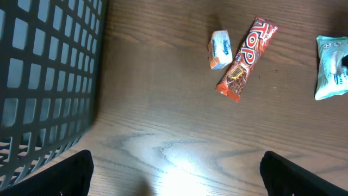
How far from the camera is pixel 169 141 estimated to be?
364 millimetres

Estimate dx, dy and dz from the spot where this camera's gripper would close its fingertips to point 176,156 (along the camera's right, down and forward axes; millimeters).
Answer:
(3, 87, 268)

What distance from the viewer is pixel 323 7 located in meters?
0.356

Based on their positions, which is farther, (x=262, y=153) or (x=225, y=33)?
(x=262, y=153)

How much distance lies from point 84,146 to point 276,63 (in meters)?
0.432

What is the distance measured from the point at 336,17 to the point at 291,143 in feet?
0.887

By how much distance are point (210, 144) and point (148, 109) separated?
146mm

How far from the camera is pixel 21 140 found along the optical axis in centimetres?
17.4

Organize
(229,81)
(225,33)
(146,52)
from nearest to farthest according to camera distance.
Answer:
(225,33)
(229,81)
(146,52)

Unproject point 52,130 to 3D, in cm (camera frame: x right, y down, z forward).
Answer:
(-15.6, 4.1, 22.3)

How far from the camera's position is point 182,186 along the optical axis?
361mm

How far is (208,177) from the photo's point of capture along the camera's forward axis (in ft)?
1.180

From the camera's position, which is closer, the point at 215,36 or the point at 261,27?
the point at 215,36

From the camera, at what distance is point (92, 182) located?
0.369m

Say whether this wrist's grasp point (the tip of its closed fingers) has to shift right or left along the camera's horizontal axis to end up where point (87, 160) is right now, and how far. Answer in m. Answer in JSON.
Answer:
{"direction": "left", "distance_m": 0.048}

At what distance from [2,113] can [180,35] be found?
11.99 inches

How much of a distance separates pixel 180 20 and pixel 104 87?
21.1 cm

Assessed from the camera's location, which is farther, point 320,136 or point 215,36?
point 320,136

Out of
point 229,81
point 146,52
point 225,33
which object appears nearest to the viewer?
point 225,33

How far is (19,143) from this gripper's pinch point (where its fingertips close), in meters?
0.167

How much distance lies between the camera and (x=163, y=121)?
0.365 m

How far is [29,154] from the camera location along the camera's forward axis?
18.4 centimetres

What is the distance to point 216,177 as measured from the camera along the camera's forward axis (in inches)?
14.14

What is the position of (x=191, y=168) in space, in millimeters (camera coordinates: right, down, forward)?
(33, 142, 361)

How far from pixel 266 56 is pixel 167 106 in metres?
0.227

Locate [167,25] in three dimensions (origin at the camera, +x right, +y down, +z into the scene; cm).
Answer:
(-1.8, -15.2, 36.7)

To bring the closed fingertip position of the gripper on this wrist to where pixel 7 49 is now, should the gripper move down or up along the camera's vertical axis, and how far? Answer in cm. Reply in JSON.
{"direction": "up", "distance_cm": 7.4}
